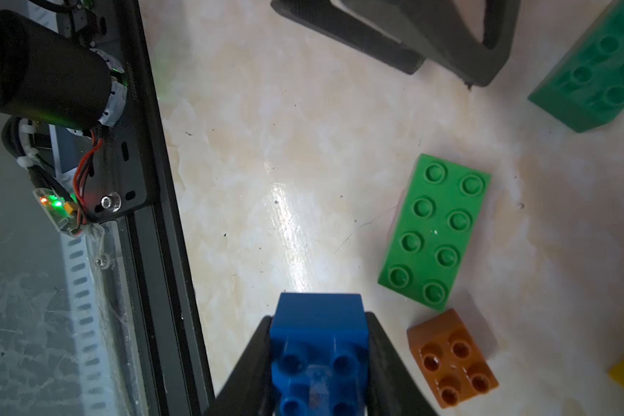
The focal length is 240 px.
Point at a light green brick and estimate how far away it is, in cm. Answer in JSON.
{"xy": [435, 231], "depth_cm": 12.4}
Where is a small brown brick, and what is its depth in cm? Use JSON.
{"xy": [451, 361], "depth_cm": 13.0}
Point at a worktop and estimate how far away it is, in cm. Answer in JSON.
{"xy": [281, 131], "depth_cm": 18.2}
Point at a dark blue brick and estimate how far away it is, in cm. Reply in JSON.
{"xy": [319, 342], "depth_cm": 7.8}
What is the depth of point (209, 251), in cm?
19.3
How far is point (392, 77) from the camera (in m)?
0.164
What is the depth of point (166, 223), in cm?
20.3
